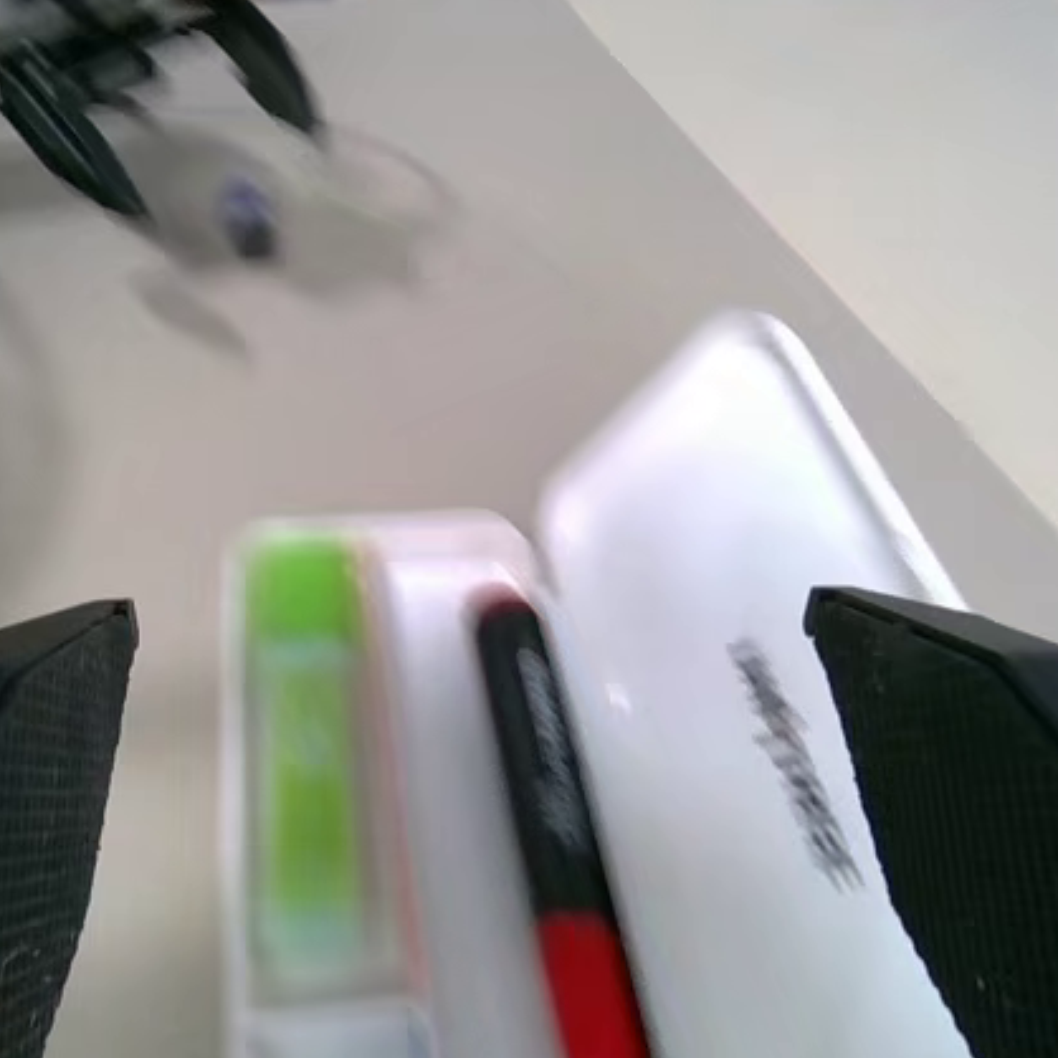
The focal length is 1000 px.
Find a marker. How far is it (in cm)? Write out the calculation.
Pixel: (558, 866)
Edges: (526, 859), (594, 842)
Apparent size = √((594 − 526)² + (859 − 842)²) = 70 px
Real size ≈ 1.7 cm
Depth = focal length × real size ÷ apparent size = 1000 × 1.7 ÷ 70 = 24.3 cm
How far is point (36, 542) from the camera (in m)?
0.312
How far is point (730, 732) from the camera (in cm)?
21.9
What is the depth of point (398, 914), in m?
0.239
